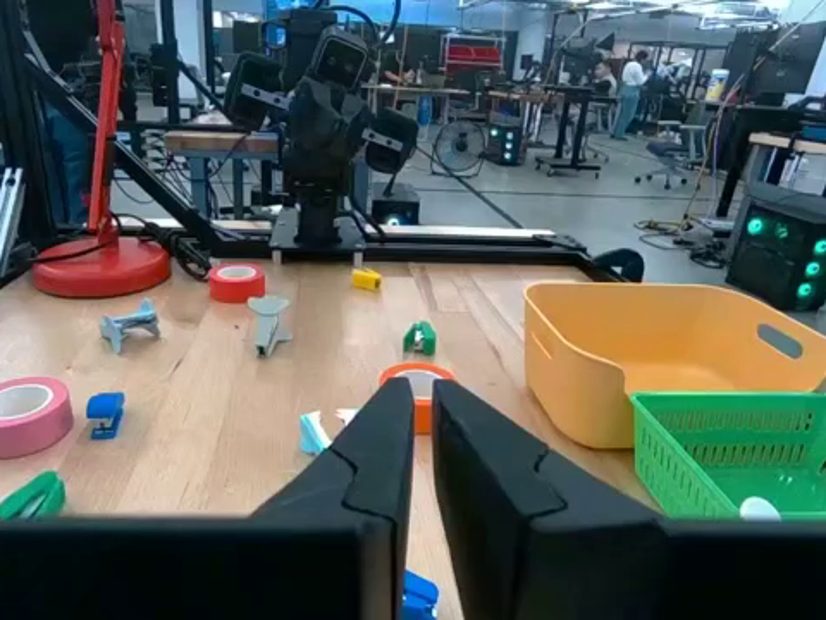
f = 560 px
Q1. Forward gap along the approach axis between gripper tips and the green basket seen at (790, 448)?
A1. 9 inches

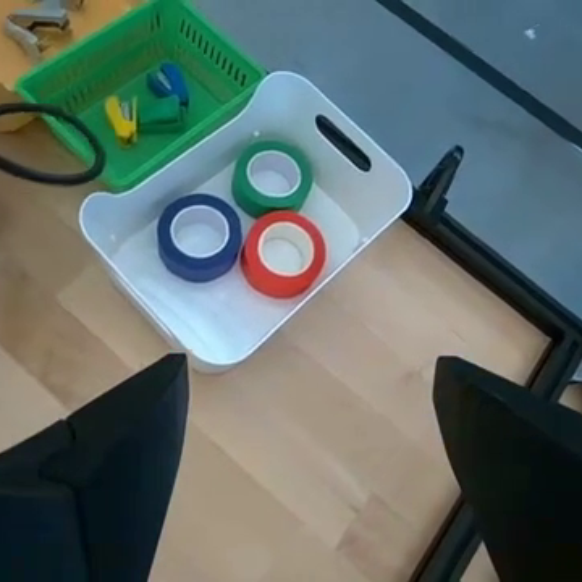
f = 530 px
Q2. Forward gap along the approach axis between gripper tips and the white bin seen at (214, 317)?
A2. 10 inches

